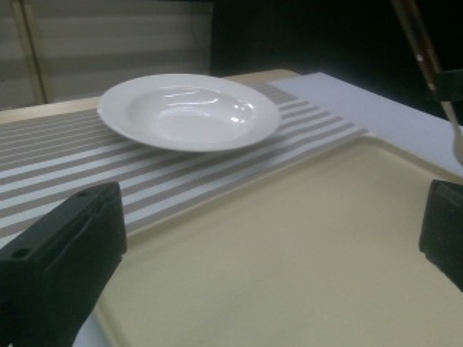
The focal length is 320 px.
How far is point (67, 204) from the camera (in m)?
0.075
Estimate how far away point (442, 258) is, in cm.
8.2
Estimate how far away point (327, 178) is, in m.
0.338
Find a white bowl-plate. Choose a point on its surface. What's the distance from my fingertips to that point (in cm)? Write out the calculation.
Where the fingertips would meet: at (267, 194), depth ~ 11.4 cm
White bowl-plate: at (180, 112), depth ~ 42.0 cm
Forward = object depth - fingertip depth = 42.0 - 11.4 = 30.6 cm
Right of the fingertips ~ -9.0 cm
Down from the fingertips ~ -9.0 cm
Distance = sqrt(forward**2 + right**2 + down**2) = sqrt(30.6**2 + (-9.0)**2 + (-9.0)**2) = 33.1 cm
